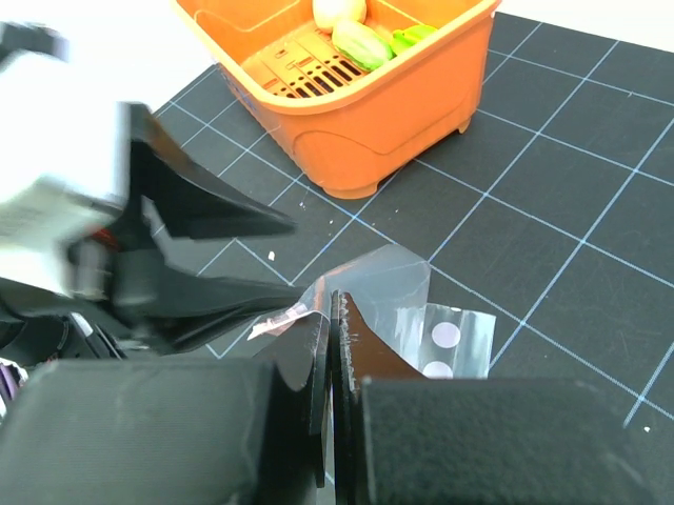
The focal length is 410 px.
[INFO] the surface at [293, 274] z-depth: 46.5 cm
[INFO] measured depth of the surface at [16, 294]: 16.4 cm
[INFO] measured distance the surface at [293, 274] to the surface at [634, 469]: 44.2 cm
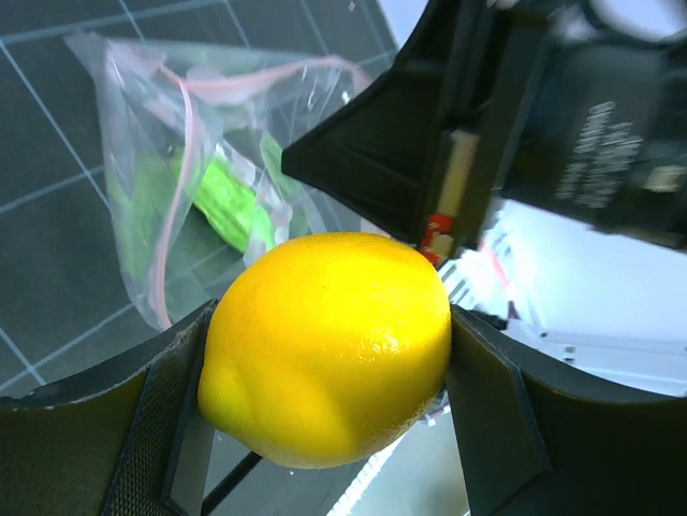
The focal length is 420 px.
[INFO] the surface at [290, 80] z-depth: 47.3 cm
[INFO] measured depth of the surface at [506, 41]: 11.1 cm
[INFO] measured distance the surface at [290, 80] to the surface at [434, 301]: 42.6 cm
